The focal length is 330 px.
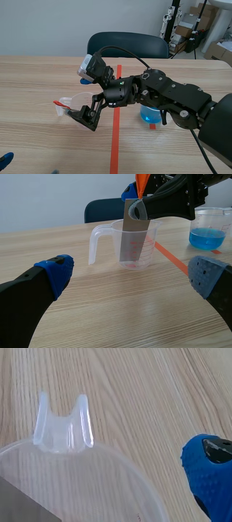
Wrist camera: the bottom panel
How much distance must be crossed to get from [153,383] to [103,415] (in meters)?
0.066

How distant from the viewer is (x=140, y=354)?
13.41 inches

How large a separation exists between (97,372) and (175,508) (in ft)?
0.473

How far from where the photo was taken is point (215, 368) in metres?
0.350

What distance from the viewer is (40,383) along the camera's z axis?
0.294m

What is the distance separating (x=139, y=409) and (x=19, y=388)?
108 millimetres

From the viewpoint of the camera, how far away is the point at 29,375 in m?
0.296

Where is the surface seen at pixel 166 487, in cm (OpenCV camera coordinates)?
(3.9, 4.1, 26.2)

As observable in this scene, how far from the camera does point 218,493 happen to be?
3.91 inches

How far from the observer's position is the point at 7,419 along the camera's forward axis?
0.873 feet

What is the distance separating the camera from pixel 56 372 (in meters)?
0.304

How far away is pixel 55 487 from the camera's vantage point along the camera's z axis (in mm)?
242

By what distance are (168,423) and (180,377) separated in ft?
0.197

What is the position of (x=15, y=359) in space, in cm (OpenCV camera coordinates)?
(-9.5, -7.1, 30.3)

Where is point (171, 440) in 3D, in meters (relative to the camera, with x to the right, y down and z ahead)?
(0.047, 0.005, 0.288)

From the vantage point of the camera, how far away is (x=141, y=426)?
290 mm

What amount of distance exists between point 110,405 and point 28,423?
2.93 inches
